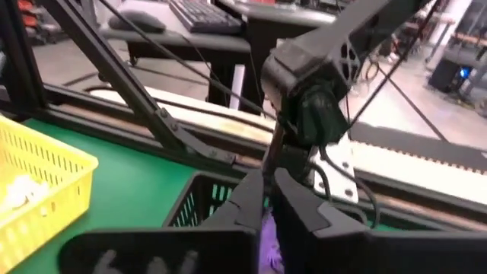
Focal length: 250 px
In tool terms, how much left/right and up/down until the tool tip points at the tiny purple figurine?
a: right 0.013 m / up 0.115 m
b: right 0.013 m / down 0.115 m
b

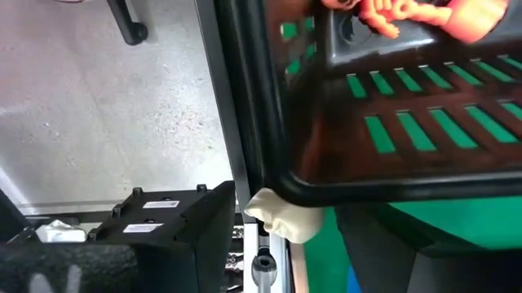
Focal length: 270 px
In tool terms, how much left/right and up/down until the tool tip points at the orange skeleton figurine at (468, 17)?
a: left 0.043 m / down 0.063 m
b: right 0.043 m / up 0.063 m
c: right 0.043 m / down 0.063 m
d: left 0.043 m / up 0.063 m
b

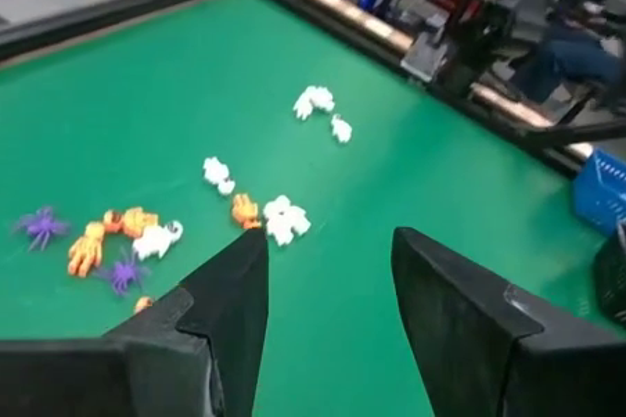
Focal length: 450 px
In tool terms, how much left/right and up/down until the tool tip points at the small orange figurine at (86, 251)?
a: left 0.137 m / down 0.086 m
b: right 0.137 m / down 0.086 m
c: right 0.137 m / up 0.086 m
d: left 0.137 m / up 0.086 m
a

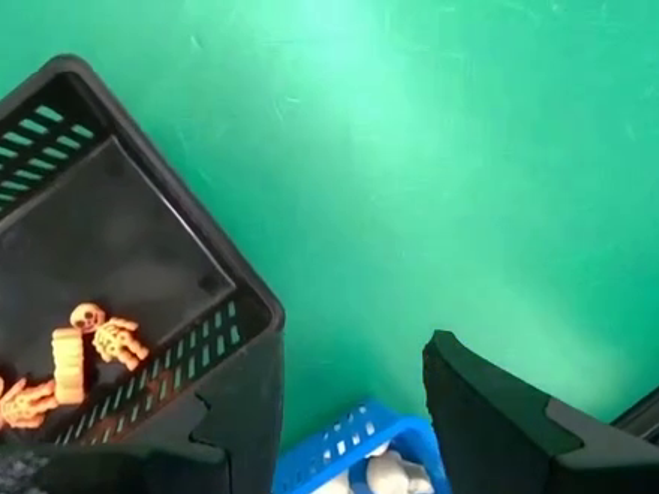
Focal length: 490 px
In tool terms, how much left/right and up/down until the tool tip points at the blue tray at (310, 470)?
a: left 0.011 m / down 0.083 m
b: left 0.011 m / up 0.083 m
a

